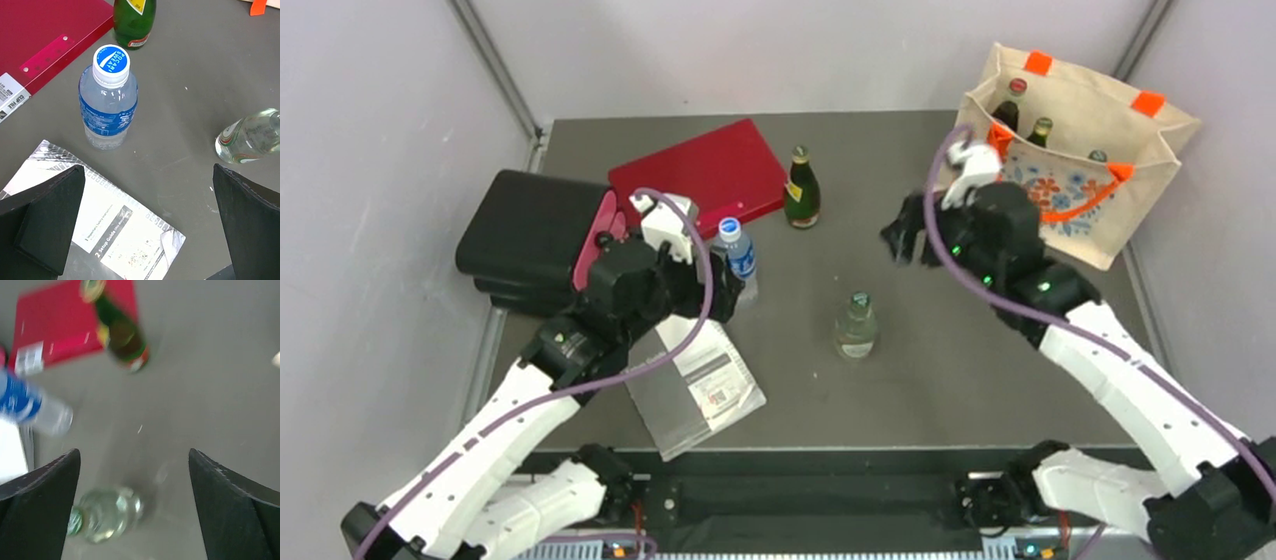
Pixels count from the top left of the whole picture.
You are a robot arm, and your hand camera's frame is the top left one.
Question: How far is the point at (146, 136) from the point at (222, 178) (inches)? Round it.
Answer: 10 inches.

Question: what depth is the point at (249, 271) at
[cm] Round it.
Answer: 9 centimeters.

